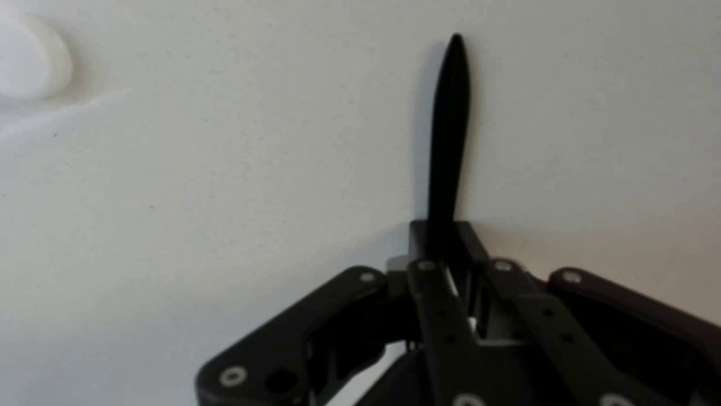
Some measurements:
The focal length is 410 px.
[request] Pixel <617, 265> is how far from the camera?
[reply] around 17.9 cm
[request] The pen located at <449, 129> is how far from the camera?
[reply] around 14.9 cm
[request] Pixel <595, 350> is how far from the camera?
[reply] around 8.5 cm
